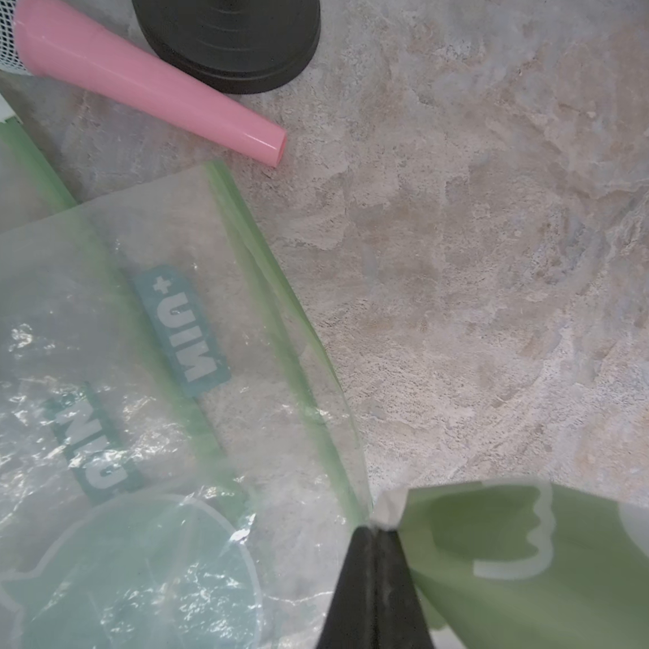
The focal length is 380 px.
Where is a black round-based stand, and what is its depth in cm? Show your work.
Location: (231, 25)
Opposite edges: (142, 32), (319, 32)
Size in pixels = 319 - 142 = 177 px
Physical size ≈ 10.3 cm
Distance from the camera = focal length × physical size / size in pixels = 380 × 10.3 / 177 = 22.1 cm
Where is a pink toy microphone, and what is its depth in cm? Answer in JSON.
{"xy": [1, 16], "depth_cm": 18.0}
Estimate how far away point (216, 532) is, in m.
0.200
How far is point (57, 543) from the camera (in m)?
0.184
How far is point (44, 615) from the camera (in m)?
0.179
